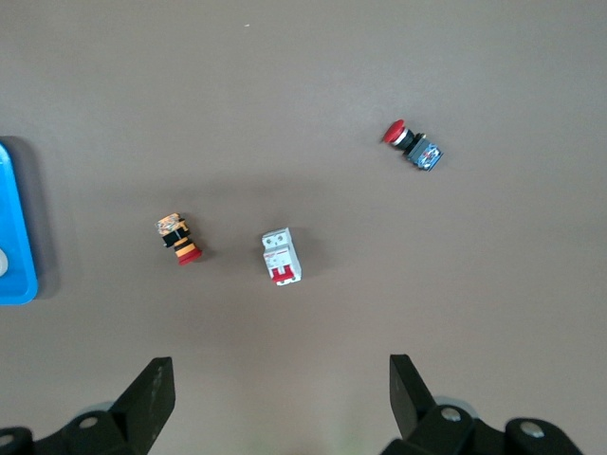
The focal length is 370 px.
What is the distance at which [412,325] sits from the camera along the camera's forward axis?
60.2 centimetres

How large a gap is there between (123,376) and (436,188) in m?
0.617

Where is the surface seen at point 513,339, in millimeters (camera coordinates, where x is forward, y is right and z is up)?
(602, 344, -184)

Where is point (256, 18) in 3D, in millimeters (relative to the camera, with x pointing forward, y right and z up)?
(498, -67, 288)

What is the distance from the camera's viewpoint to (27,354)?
2.097 feet

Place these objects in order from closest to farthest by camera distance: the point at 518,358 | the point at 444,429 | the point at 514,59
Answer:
the point at 444,429 → the point at 514,59 → the point at 518,358

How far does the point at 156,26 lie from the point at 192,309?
0.428m

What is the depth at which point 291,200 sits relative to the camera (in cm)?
55.8

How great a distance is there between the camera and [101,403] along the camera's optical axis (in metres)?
0.659

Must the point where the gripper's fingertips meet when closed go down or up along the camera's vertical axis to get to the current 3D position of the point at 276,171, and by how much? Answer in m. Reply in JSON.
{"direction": "up", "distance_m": 0.146}

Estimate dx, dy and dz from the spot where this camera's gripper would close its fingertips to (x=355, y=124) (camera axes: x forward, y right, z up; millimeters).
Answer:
(364, 82, 210)

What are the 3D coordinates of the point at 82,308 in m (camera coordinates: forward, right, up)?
(0.613, -0.375, -0.134)

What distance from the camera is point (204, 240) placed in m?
0.577

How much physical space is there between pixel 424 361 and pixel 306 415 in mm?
229

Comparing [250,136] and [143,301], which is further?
[143,301]

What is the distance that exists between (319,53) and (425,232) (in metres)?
0.304

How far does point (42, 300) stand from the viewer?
61.2 cm

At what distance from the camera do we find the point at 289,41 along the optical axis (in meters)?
0.503

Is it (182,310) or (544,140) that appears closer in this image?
(544,140)

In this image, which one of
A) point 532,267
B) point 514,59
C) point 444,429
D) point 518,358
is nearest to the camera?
point 444,429

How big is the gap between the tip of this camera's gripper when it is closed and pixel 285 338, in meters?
0.469

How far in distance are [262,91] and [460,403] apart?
2.005ft

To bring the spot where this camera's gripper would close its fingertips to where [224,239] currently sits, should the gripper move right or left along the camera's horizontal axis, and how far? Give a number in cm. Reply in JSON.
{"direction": "left", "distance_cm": 11.7}

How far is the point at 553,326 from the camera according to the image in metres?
0.594

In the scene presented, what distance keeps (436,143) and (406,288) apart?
22.8 cm

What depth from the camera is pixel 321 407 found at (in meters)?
0.646

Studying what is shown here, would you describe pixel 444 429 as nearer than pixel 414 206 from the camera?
Yes
